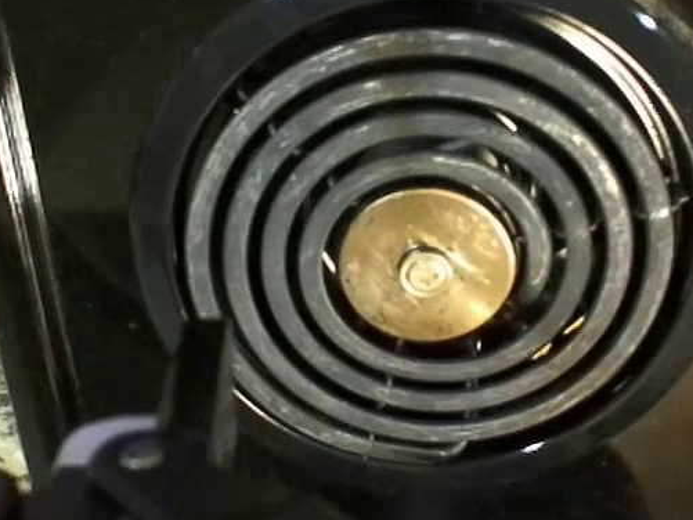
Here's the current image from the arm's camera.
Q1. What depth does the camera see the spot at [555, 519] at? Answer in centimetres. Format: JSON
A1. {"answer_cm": 37.0}

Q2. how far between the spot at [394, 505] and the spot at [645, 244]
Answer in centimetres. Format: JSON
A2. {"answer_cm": 13.6}

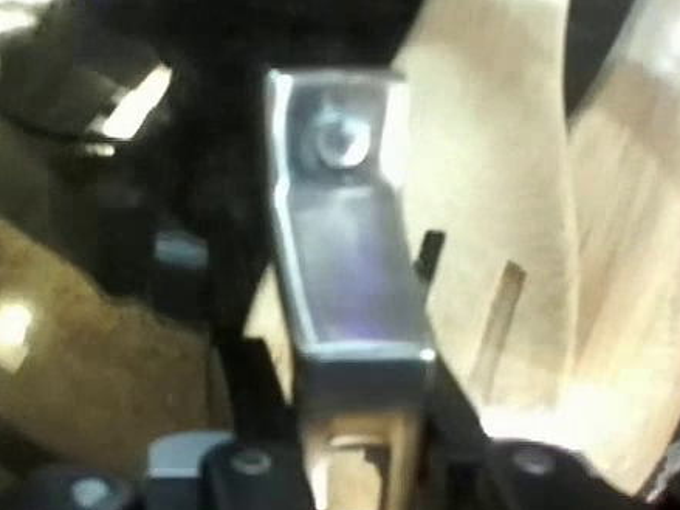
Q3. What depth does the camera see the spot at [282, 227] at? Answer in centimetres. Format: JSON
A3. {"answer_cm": 15.5}

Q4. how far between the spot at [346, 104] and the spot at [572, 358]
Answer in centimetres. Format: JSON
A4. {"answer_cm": 8.3}

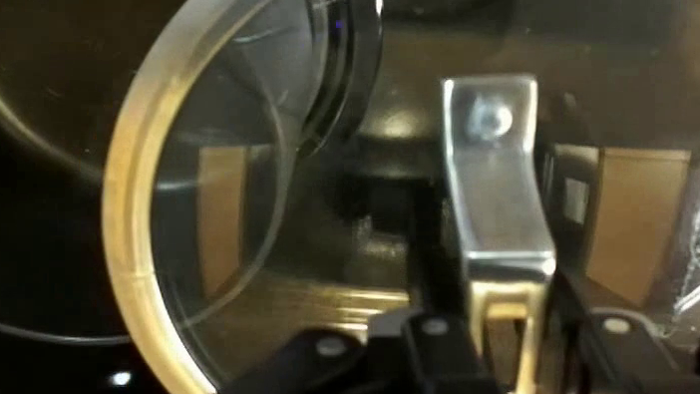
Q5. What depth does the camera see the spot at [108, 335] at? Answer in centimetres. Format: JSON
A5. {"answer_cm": 30.1}

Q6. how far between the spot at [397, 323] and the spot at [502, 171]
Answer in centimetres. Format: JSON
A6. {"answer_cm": 4.7}

